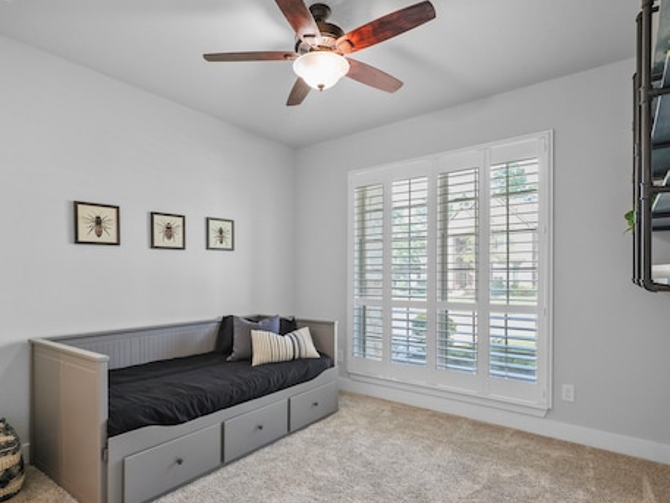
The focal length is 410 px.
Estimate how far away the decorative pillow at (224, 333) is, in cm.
368.4
